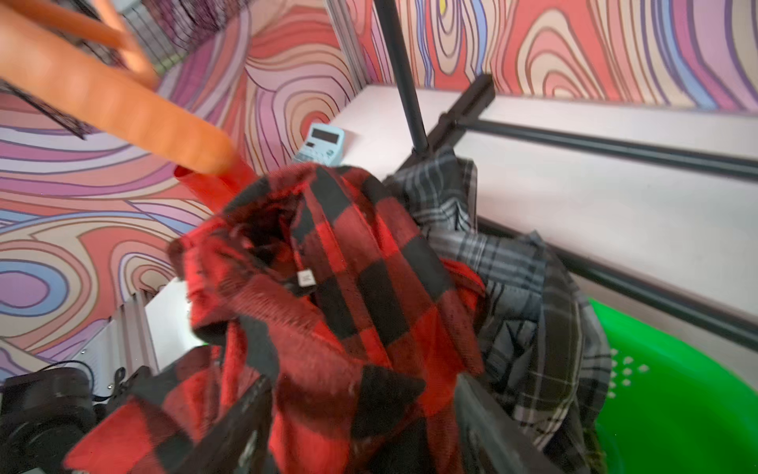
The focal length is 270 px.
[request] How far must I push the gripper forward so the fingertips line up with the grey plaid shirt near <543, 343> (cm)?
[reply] 4.4 cm.
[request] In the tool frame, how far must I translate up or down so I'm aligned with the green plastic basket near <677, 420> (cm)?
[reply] 7.2 cm down.
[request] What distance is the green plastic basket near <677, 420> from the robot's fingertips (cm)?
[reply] 19.6 cm.
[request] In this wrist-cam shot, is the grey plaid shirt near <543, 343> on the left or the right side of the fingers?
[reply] Right.
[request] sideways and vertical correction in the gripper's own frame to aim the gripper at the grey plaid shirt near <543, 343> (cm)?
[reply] 9.1 cm right, 2.5 cm down.
